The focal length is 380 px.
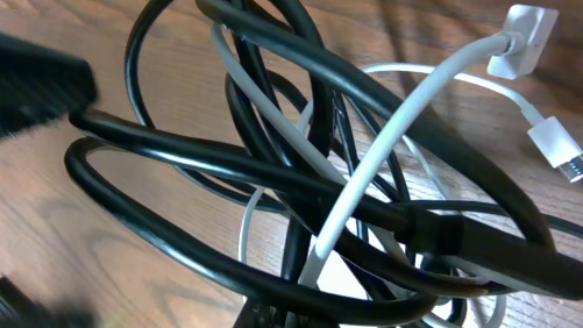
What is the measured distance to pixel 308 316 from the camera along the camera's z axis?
7.1cm

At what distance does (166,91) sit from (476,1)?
203 millimetres

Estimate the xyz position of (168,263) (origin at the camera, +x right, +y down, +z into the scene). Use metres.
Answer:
(-0.105, 0.085, 0.314)

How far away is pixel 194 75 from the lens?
25.8 cm

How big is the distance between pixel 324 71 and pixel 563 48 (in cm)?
12.3

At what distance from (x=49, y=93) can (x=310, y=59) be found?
0.245 ft

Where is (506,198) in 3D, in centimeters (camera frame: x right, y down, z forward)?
(5.1, 0.8, 9.1)

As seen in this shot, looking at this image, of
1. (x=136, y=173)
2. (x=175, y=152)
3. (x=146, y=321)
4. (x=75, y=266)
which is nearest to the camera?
(x=175, y=152)

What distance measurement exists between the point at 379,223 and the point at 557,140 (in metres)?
0.088

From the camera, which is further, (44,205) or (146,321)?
(44,205)

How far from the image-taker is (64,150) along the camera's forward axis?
370 millimetres

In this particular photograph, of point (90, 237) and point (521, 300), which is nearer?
point (521, 300)

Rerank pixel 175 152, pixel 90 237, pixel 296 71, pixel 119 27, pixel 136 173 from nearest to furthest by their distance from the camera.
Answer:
pixel 175 152 < pixel 296 71 < pixel 119 27 < pixel 136 173 < pixel 90 237

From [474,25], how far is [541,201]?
81 millimetres

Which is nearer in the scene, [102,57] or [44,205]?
[102,57]

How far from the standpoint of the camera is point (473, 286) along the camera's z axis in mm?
97

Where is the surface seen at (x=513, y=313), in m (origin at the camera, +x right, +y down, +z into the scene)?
(0.105, 0.071, 0.179)

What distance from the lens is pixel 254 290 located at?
0.073m

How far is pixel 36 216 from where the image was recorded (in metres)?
0.437

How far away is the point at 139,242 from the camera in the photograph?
0.331m

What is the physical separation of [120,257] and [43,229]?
15.6 cm

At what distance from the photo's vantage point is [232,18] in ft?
0.298

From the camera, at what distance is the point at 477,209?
17.3 centimetres
